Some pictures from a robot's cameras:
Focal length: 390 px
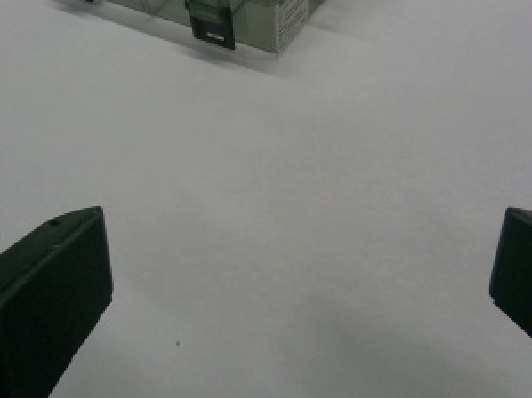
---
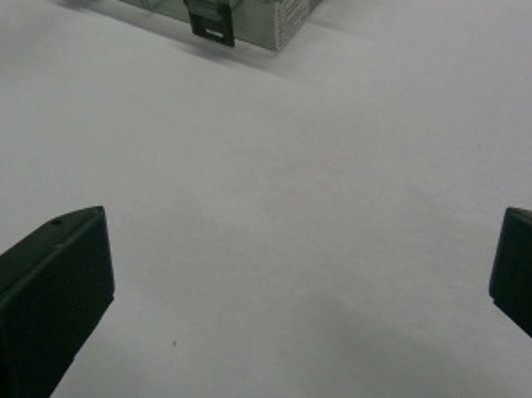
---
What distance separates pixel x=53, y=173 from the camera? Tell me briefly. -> That's 191 mm.
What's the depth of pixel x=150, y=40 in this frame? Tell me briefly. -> Estimated at 235 mm.
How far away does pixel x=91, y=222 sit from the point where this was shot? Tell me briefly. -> 80 mm, roughly.
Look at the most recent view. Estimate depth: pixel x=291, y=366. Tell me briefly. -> Estimated at 139 mm.
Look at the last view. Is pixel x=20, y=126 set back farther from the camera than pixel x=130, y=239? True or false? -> true
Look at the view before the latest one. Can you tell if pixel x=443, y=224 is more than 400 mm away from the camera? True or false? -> false
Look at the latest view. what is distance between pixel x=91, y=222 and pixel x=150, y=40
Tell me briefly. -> About 189 mm apart.
